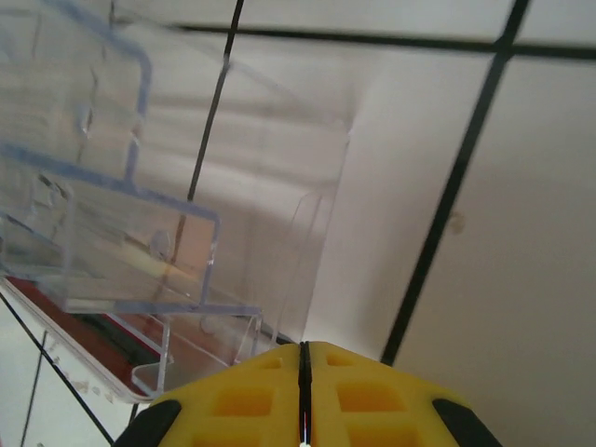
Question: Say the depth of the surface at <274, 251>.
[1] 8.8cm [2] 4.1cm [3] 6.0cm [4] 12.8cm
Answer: 4

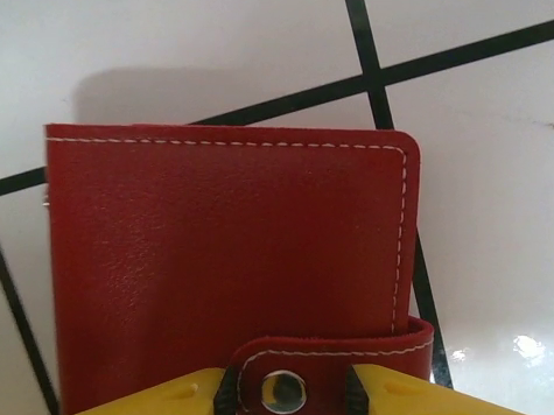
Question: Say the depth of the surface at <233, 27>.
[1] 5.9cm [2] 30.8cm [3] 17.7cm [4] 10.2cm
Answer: 4

